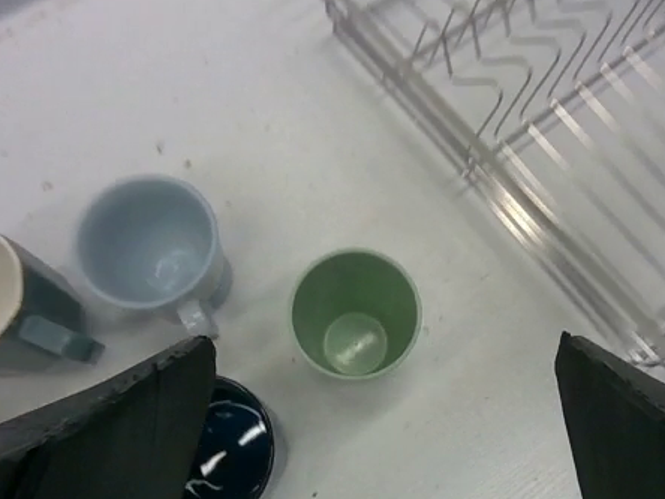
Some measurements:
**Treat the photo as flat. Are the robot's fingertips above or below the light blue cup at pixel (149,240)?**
The robot's fingertips appear below the light blue cup at pixel (149,240) in the photo.

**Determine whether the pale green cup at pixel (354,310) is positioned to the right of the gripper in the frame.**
No.

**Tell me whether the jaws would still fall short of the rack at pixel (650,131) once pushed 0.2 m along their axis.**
Yes.

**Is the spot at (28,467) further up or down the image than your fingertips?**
In the image, the spot at (28,467) appears further down.

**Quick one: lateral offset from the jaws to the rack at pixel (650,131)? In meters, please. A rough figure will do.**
It comes to 0.22 m right.

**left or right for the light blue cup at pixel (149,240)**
The answer is left.

